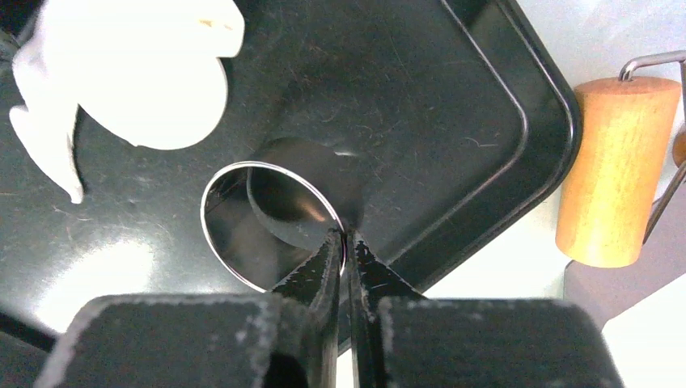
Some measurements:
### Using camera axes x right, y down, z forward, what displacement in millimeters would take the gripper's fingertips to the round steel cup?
(-39, -3, 33)

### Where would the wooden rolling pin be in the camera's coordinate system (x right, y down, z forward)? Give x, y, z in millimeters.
(129, -14, 162)

